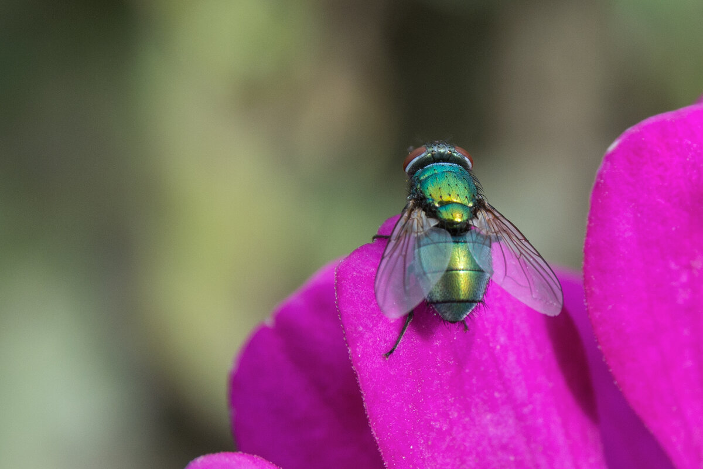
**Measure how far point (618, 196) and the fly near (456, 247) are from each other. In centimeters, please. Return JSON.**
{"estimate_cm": 0.9}

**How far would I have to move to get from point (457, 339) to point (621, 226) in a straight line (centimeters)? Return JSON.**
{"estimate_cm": 0.9}

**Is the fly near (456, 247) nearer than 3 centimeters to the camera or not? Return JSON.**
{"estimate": false}

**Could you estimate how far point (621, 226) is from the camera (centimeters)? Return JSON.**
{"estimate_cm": 5.3}

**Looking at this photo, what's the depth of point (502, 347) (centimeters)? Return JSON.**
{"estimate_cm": 5.5}

